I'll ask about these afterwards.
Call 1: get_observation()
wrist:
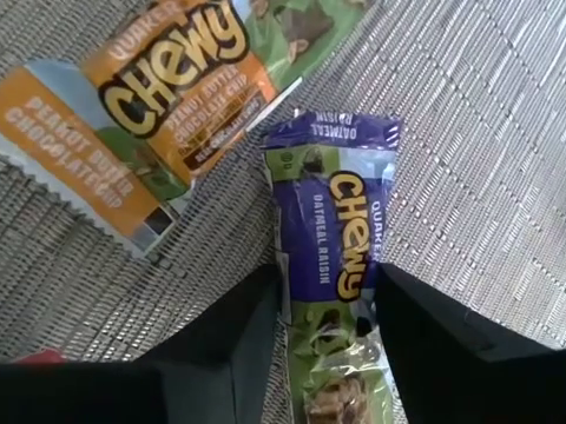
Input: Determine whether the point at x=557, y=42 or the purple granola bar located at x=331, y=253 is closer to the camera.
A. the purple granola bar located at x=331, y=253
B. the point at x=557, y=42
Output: A
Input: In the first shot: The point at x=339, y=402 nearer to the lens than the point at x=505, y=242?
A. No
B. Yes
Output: B
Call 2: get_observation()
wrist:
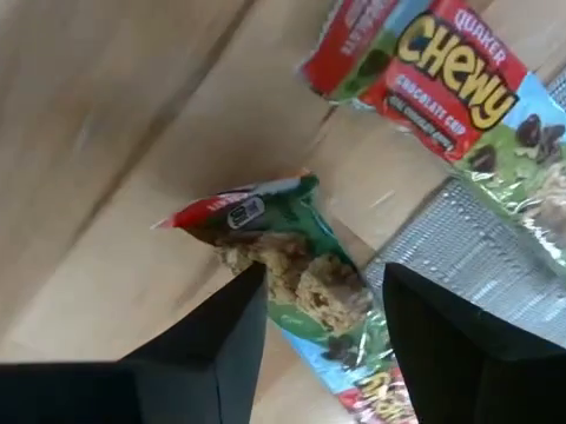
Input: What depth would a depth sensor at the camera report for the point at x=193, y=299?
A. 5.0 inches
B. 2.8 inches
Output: A
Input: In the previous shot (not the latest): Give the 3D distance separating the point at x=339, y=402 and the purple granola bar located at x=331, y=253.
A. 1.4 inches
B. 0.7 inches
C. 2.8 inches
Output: A
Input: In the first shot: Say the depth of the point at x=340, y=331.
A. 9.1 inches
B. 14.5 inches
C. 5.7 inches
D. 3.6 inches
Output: D
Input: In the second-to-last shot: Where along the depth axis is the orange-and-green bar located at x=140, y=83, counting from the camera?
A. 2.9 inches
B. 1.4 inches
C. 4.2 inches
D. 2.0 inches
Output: A
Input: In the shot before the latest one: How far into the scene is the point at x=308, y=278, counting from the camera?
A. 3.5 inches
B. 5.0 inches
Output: A
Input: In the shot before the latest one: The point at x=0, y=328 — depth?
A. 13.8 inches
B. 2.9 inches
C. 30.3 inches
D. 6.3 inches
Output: B
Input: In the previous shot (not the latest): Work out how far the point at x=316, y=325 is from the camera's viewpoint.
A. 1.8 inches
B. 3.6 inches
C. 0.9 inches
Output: B
